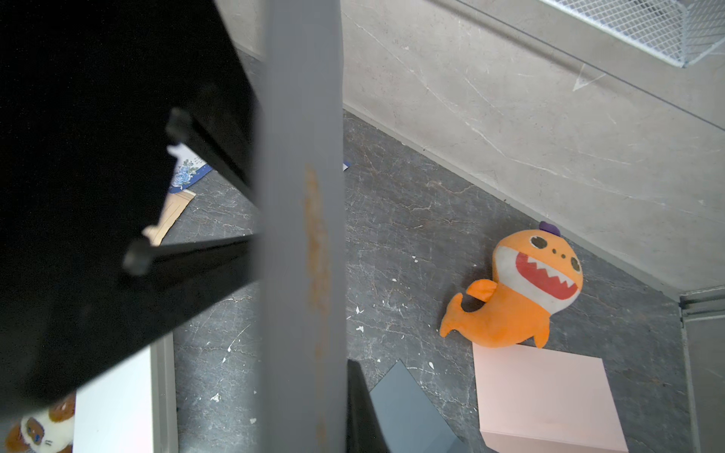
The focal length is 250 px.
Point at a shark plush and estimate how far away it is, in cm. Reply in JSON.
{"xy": [522, 295], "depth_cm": 35.4}
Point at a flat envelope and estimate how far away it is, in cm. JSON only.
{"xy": [546, 396], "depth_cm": 36.7}
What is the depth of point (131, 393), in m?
0.256
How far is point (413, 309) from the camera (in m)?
0.390
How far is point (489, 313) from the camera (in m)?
0.366
